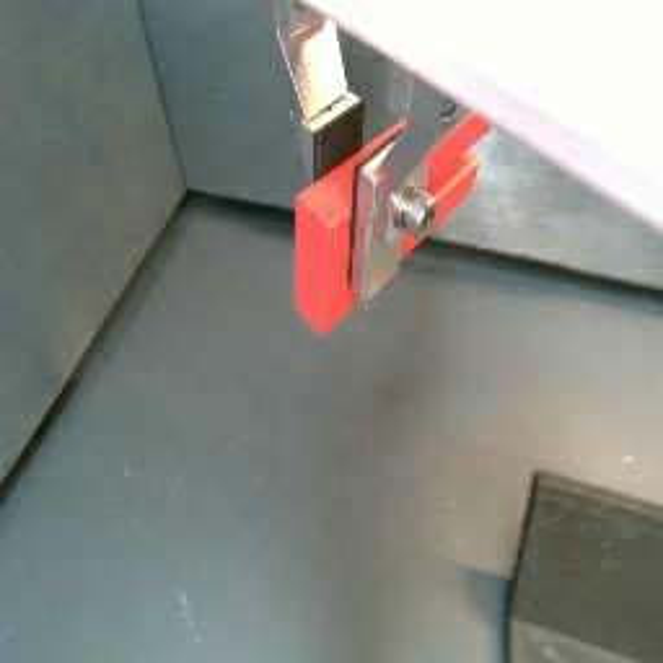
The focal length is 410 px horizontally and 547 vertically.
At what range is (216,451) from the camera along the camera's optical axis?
184 mm

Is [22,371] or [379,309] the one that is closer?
[22,371]

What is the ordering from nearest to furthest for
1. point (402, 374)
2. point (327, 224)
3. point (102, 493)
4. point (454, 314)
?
point (327, 224), point (102, 493), point (402, 374), point (454, 314)

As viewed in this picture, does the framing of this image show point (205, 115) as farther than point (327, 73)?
Yes

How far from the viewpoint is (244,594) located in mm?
154

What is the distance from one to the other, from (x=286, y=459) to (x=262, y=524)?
0.078 feet

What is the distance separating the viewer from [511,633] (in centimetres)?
14.1

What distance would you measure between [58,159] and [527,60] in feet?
0.749

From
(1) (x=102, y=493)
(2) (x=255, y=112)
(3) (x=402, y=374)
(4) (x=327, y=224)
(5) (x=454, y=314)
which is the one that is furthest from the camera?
(2) (x=255, y=112)

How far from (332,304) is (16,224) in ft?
0.529

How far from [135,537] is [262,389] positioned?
0.072 meters

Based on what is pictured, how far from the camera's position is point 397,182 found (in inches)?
4.51

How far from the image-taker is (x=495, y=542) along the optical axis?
0.535 feet

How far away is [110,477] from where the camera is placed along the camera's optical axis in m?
0.177

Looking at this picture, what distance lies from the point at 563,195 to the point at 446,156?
0.109m

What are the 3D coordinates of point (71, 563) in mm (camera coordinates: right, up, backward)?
(-100, -68, -159)

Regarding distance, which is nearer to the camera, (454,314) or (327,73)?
(327,73)

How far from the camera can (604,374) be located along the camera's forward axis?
0.670 feet

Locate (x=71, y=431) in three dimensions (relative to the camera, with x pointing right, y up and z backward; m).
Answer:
(-0.119, -0.034, -0.189)

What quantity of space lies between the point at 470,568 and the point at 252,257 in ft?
0.564

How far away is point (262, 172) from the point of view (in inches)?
10.26

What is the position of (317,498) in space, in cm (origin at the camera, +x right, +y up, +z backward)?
(-0.3, -5.2, -17.3)

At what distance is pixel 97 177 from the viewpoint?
22.5 centimetres
